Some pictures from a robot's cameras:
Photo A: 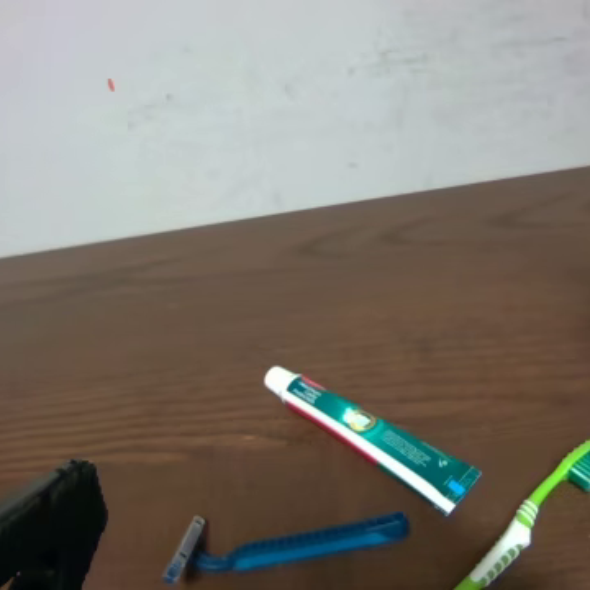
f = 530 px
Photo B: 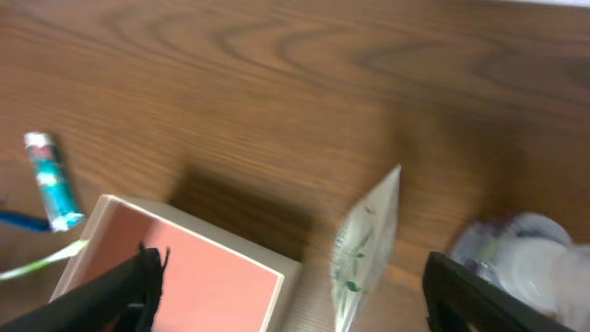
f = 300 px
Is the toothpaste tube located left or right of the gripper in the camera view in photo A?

Right.

